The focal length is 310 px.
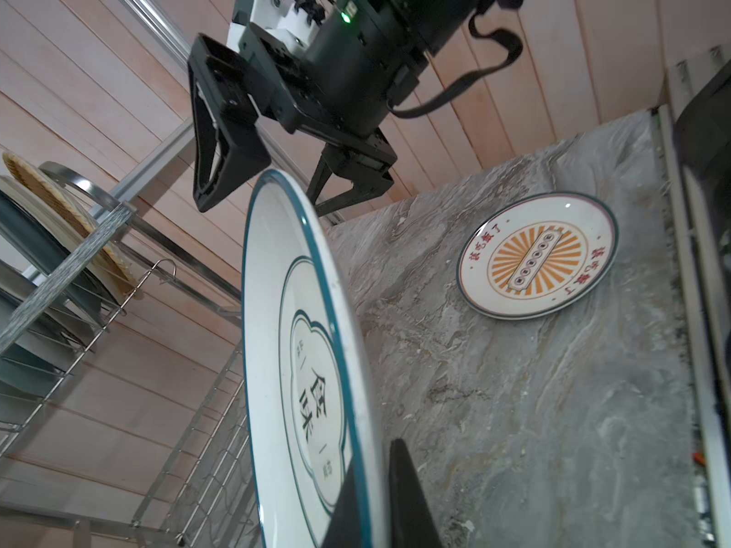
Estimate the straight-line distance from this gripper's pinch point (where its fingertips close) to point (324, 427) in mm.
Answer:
56

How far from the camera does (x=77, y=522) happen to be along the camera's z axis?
41.2 cm

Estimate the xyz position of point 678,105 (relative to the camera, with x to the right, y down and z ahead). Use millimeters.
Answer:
(385, -194, 365)

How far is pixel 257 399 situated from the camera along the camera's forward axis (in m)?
0.22

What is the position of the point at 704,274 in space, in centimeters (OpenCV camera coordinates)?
(28.9, 0.0, 24.7)

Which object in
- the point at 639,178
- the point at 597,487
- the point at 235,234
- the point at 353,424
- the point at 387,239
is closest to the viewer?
the point at 353,424

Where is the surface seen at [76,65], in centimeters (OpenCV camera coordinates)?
(-52.0, -35.3, 59.2)

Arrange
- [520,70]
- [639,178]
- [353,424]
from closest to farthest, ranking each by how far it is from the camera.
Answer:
[353,424] → [639,178] → [520,70]

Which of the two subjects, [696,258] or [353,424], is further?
[696,258]

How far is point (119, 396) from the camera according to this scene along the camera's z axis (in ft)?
1.89

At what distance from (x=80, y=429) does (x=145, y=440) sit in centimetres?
10.0

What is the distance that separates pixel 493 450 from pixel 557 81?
51.1cm

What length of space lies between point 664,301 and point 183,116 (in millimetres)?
865

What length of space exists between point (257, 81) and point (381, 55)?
0.222 feet

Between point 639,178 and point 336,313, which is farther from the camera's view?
point 639,178

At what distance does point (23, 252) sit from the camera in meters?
0.27

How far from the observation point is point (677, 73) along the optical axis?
39.5 cm

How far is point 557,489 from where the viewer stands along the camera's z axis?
230 millimetres

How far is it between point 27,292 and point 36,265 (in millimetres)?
24

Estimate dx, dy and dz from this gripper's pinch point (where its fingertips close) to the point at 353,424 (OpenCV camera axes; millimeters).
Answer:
(-6, -22, -25)

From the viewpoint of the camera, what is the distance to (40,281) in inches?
10.72

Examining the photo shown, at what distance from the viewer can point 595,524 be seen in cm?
20.6

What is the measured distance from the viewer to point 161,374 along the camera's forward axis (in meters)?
0.62

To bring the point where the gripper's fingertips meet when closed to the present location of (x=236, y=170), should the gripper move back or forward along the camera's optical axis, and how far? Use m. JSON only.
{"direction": "forward", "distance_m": 0.081}

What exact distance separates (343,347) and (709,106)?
28.0cm

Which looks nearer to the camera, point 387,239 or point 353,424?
point 353,424

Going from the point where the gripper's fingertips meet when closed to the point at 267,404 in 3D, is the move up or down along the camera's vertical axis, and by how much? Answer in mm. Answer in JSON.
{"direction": "down", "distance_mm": 29}
